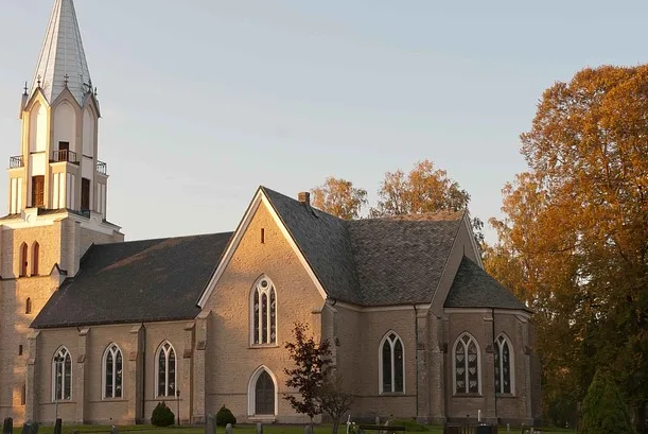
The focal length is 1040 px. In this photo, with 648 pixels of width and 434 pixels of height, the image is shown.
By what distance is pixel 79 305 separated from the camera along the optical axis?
57.3m

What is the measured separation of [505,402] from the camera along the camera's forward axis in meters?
50.1

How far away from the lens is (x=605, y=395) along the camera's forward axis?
77.6 feet

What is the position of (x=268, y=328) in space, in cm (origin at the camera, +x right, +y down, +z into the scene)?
(-272, 549, 5110)

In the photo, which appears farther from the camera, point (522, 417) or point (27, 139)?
point (27, 139)

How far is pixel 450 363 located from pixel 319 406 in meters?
9.24

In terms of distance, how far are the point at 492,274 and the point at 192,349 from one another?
886 inches

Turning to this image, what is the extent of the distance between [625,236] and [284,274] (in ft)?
51.8

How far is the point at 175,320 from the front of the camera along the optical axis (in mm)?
53514

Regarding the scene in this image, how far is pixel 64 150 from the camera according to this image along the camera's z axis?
201 feet

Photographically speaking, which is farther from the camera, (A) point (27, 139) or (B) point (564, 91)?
(A) point (27, 139)

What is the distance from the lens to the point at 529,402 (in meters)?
50.5

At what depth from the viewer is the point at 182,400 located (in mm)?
52237

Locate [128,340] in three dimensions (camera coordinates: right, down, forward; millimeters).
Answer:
(-10373, 6541, 54657)

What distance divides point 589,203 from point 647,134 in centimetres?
404

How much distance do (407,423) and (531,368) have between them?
839 centimetres

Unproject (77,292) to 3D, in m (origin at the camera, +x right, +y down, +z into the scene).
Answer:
(-14.02, 4.29, 58.48)

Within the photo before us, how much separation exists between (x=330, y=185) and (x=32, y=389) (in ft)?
93.1

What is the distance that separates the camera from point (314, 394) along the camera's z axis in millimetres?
41392

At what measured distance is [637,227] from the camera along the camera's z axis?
153 feet

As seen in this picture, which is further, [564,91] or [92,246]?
[92,246]
